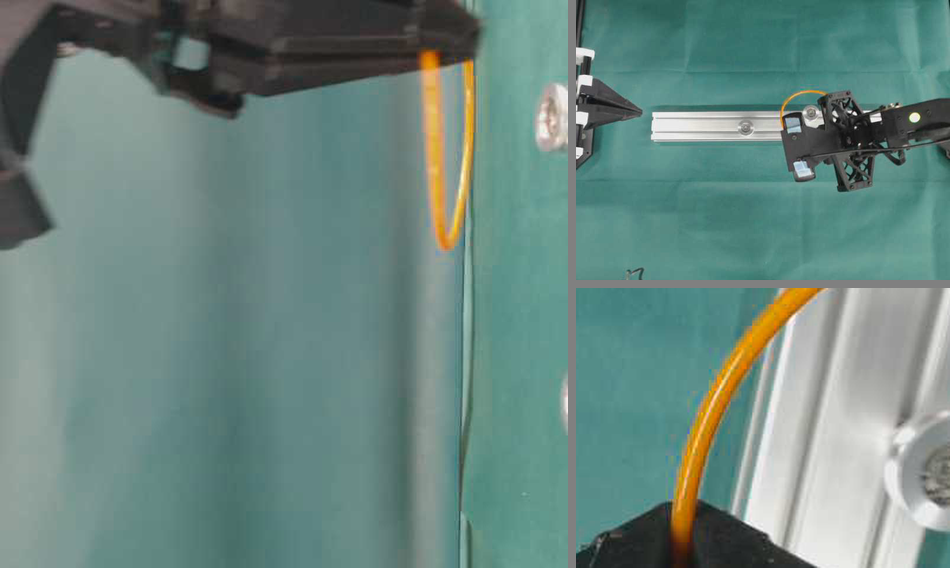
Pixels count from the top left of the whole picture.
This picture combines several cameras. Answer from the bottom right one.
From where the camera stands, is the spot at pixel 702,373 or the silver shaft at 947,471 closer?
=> the silver shaft at 947,471
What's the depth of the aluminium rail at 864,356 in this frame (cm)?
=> 27.7 cm
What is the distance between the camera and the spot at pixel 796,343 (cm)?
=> 27.2 cm
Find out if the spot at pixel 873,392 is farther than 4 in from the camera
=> yep
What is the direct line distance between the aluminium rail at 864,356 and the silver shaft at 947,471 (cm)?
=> 4.9 cm
